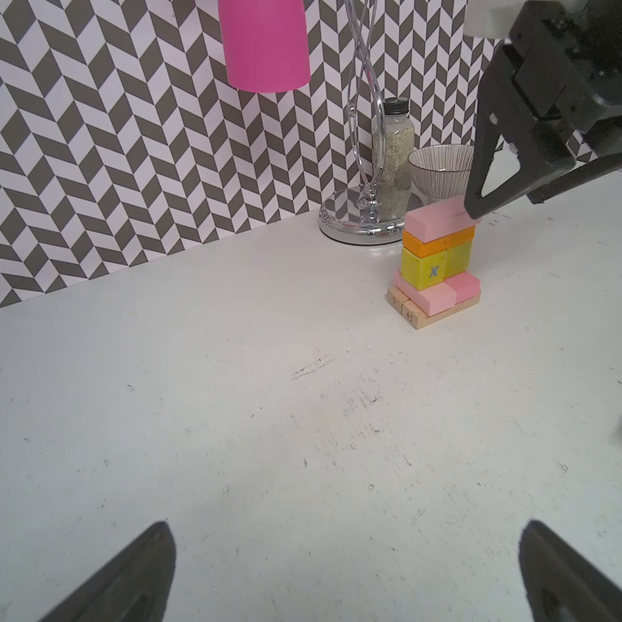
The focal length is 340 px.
Would tapping the block tower from the left move it closer to the middle of the image?
No.
In an upside-down mirrored copy of this picture, flipped only top to bottom, which half holds the block tower: right or left?
Right.
